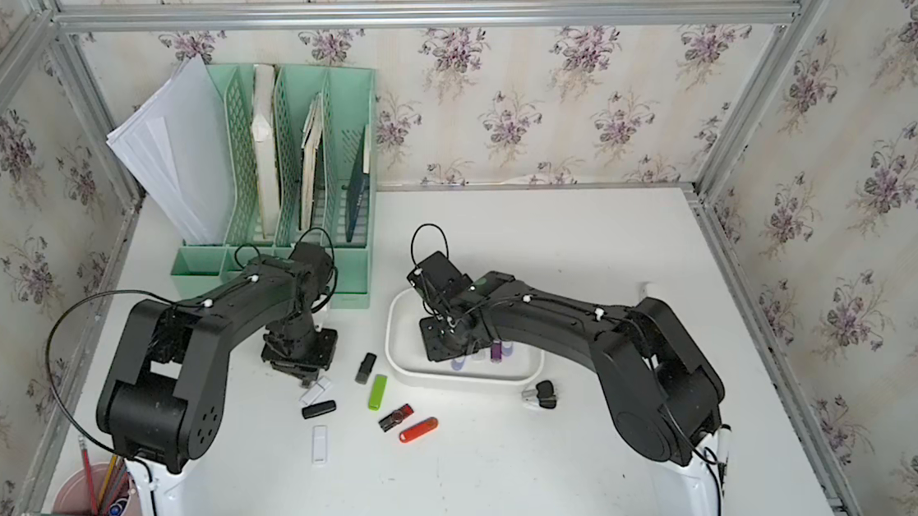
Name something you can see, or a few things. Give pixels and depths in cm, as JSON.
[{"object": "white green-band usb drive", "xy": [373, 467], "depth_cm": 87.1}, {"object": "white silver usb drive", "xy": [283, 422], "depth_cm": 91.3}, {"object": "beige notebook in organizer", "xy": [313, 131], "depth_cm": 102.0}, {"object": "green usb drive", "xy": [377, 393], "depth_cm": 93.5}, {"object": "red translucent usb drive", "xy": [428, 424], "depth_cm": 91.5}, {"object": "aluminium frame rail", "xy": [718, 11], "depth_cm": 96.6}]
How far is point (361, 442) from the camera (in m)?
0.901
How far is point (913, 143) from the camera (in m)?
0.798
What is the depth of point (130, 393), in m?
0.529
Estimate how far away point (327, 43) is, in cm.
104.0
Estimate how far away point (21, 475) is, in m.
0.907
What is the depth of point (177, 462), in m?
0.524
